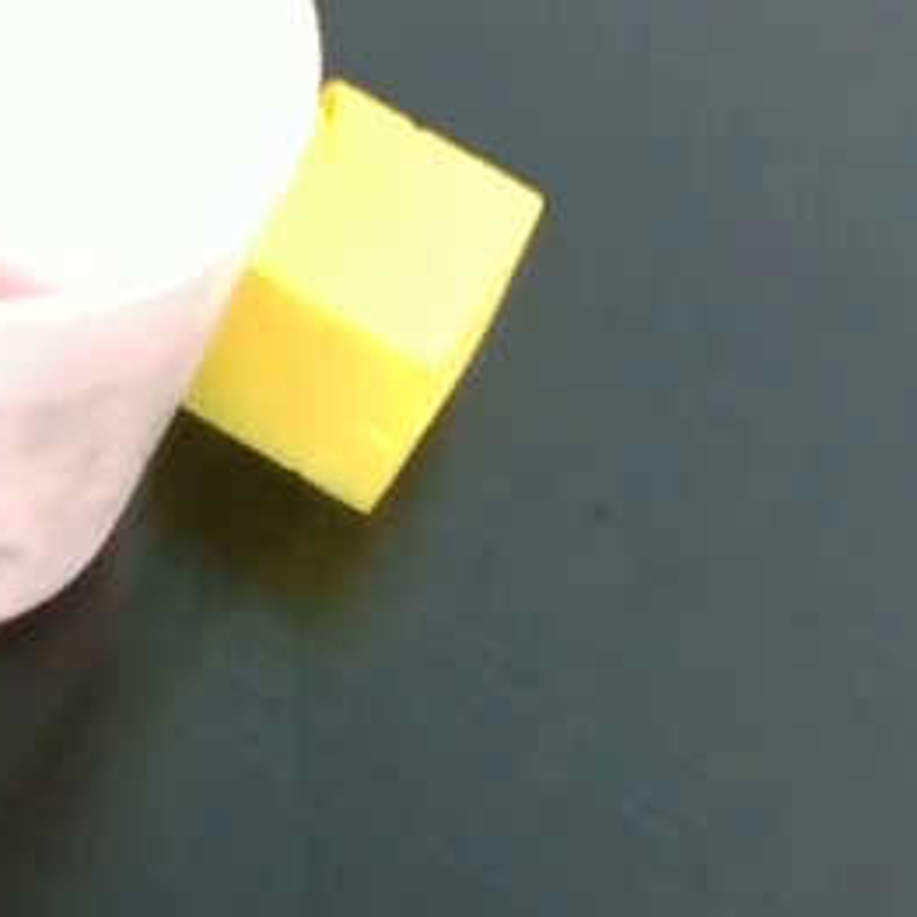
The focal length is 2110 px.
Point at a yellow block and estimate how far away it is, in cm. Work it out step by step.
Location: (365, 295)
Edges: (277, 464), (440, 138)
Span in the image = √((440 - 277)² + (464 - 138)²) = 364 px
Actual span ≈ 5.3 cm
Distance from the camera = focal length · actual span / span in the image = 2110 · 5.3 / 364 = 30.7 cm
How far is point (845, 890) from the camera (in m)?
0.312
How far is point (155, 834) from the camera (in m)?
0.292
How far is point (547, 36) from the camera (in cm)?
37.1
